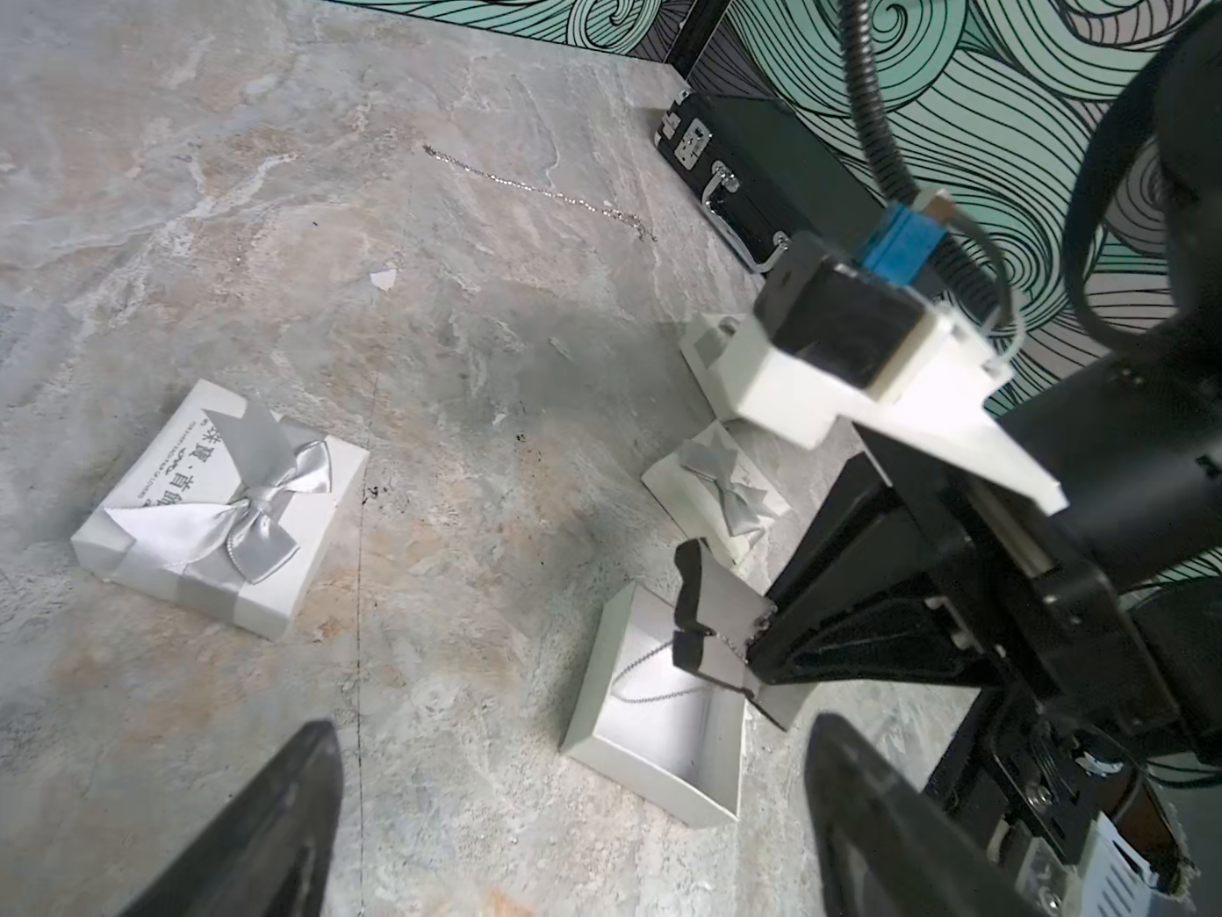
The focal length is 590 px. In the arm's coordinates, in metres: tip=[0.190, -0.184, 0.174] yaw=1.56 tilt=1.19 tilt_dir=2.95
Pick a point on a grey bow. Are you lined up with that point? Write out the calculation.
Grey bow: pixel (709, 461)
Where the gripper would land, going straight down: (376, 837)
Error right in the picture ≈ 0.159 m
Error up in the picture ≈ 0.182 m
Picture right, in the arm's axes = (cos(yaw), sin(yaw)) = (cos(1.56), sin(1.56)) = (0.011, 1.000)
Picture up, in the arm's axes = (-sin(yaw), cos(yaw)) = (-1.000, 0.011)
Move = error right × picture right + error up × picture up = 0.159 × (0.011, 1.000) + 0.182 × (-1.000, 0.011) = (-0.180, 0.161) m
Target = tip + move = (0.190, -0.184) + (-0.180, 0.161) = (0.010, -0.023) m
Distance to move = √((-0.180)² + 0.161²) = 0.241 m
Lined up (within 0.02 m)? 0.241 ≥ 0.02, so no
